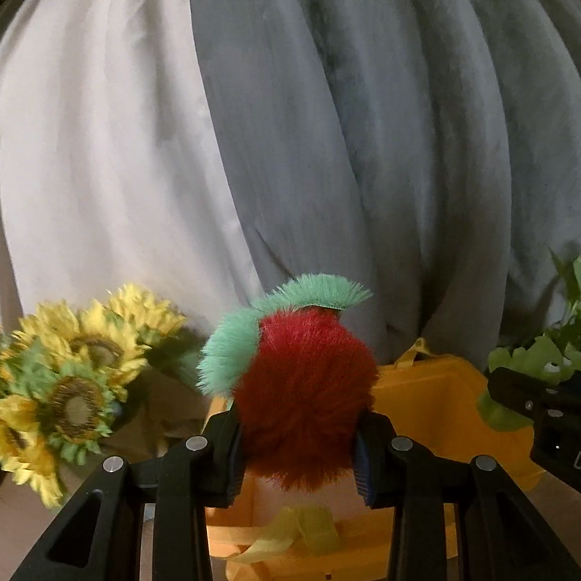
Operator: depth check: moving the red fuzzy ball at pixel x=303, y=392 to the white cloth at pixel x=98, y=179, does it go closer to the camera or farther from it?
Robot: farther
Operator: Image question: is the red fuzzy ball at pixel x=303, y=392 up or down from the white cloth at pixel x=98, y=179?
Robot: down
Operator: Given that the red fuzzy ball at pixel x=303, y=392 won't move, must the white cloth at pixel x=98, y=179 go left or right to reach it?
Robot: right
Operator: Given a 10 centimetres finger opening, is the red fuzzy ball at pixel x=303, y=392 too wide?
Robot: No
